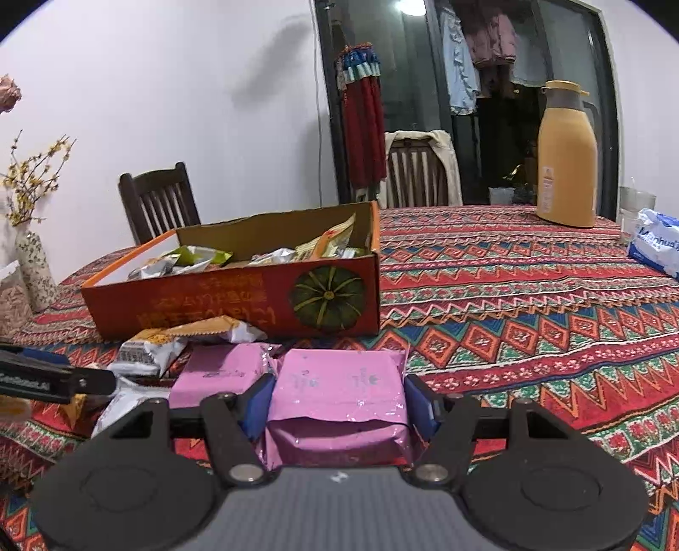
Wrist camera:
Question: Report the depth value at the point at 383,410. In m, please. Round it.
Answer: 0.12 meters

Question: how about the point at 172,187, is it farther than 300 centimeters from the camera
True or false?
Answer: false

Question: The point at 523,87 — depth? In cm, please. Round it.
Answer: 254 centimeters

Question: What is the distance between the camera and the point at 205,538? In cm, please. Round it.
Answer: 4 centimeters

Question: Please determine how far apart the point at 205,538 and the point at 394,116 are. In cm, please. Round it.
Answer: 217 centimeters

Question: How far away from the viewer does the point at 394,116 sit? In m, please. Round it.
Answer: 1.76 meters

